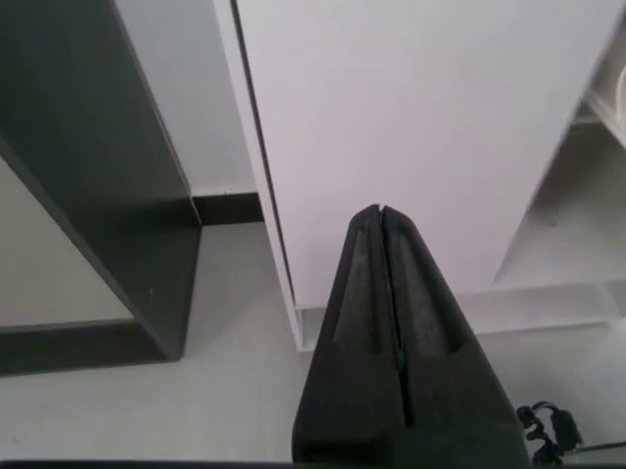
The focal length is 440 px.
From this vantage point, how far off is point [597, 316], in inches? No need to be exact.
roughly 24in

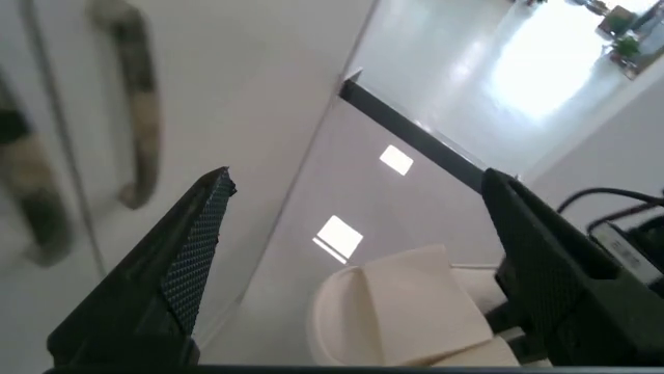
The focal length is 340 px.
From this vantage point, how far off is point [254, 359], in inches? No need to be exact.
roughly 29in

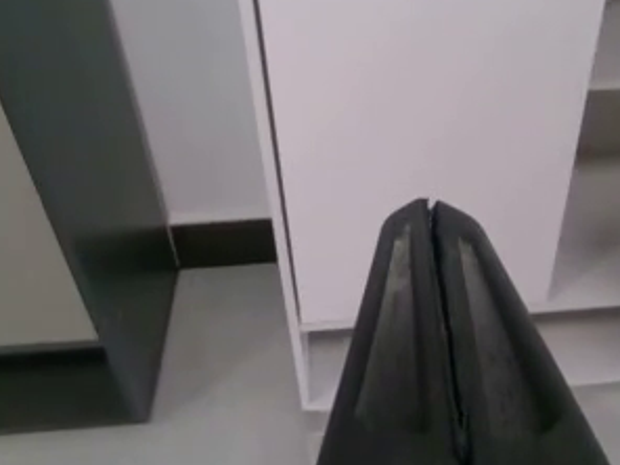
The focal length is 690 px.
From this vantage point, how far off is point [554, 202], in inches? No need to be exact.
roughly 23in

